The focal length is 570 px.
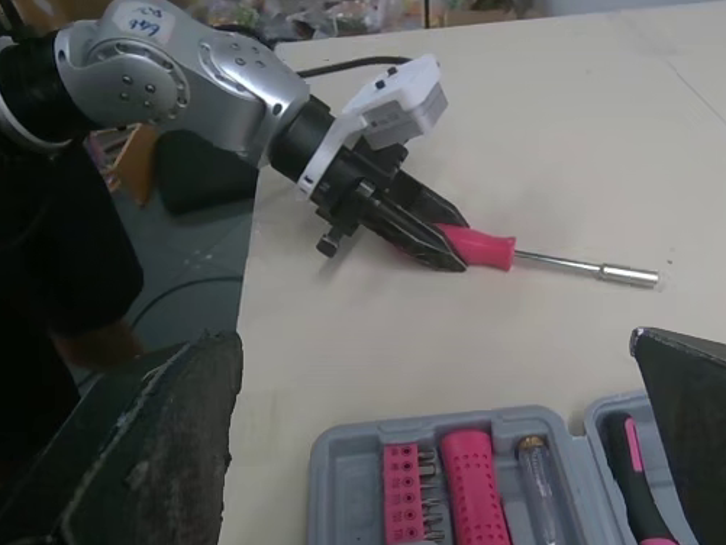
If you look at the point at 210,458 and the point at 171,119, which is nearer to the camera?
the point at 210,458

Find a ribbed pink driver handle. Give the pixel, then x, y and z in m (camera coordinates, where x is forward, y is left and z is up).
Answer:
(477,523), at (0.234, -0.048, -0.106)

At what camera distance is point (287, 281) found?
0.375 meters

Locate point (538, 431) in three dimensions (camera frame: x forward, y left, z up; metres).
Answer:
(0.265, -0.083, -0.076)

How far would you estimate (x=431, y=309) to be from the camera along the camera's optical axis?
0.347 metres

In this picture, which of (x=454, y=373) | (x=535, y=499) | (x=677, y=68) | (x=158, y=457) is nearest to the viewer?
(x=158, y=457)

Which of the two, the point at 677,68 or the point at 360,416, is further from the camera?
the point at 677,68

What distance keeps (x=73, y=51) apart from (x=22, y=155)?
0.075 meters

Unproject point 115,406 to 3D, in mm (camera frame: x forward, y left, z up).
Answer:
(67, 28, -15)

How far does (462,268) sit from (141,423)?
308 millimetres

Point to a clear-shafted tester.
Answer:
(542, 523)

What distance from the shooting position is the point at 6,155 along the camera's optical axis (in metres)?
0.343

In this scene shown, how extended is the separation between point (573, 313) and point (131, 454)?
310 mm

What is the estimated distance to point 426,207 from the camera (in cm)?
37.9

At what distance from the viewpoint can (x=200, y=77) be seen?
31.8 cm

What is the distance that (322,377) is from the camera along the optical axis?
1.045 ft

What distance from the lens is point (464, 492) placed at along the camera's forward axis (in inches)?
9.70

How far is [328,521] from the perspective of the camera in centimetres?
24.7

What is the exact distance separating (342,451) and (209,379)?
199 mm
